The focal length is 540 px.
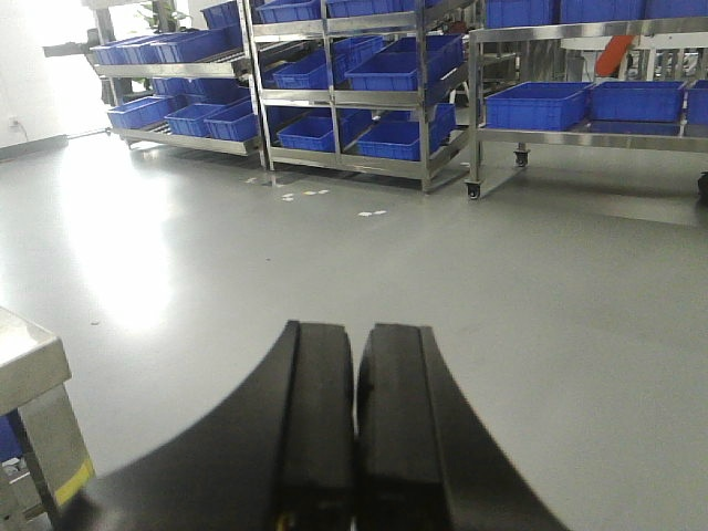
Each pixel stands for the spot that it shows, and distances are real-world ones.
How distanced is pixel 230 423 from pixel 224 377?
1575 millimetres

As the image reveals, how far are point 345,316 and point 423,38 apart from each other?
61.93 inches

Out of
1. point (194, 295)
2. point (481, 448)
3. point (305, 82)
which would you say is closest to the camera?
point (481, 448)

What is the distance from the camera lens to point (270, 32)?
3.29m

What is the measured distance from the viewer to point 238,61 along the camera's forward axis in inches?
138.14

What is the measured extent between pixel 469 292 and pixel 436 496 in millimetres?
1899

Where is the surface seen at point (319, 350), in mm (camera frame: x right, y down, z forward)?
(-5, 21, 105)

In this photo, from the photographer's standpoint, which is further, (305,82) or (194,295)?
(305,82)

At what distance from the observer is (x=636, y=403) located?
1.34m

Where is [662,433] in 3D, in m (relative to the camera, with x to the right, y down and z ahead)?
(0.719, 0.438, 1.248)

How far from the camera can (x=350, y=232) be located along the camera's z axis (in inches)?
100.07

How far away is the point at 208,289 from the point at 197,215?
3.102 feet

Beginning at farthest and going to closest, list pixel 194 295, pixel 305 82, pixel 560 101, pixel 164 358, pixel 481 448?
pixel 305 82, pixel 560 101, pixel 194 295, pixel 164 358, pixel 481 448

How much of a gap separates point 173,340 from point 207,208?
1371 millimetres

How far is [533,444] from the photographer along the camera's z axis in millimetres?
1246

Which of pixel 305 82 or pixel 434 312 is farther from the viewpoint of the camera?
pixel 305 82

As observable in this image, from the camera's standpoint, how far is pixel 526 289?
6.262 feet

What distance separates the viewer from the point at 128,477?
6.8 centimetres

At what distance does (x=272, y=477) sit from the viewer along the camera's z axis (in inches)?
2.76

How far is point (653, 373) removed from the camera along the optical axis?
4.736 ft

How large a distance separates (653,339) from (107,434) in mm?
1517

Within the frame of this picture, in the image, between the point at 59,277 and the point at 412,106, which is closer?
the point at 59,277

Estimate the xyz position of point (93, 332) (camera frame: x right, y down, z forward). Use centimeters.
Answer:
(-86.9, 31.7, 188.5)
